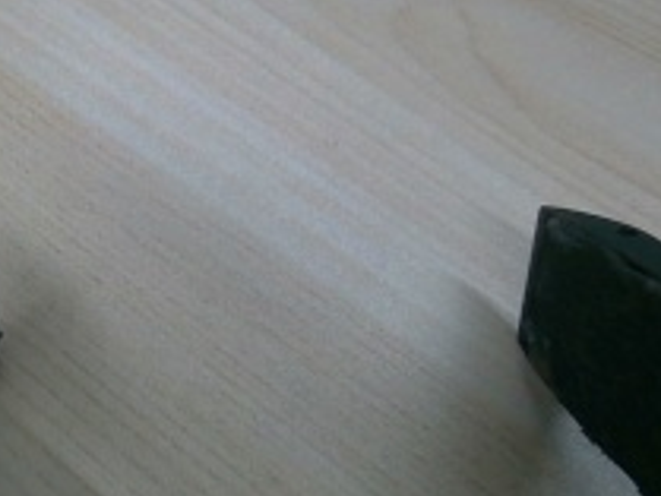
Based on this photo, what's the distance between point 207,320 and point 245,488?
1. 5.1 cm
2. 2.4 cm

2.

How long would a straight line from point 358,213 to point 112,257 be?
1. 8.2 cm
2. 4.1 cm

2.

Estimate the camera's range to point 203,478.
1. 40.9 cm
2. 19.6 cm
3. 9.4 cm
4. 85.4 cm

3.

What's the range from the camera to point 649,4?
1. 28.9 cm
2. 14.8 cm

2.

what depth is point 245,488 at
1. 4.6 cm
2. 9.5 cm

2.

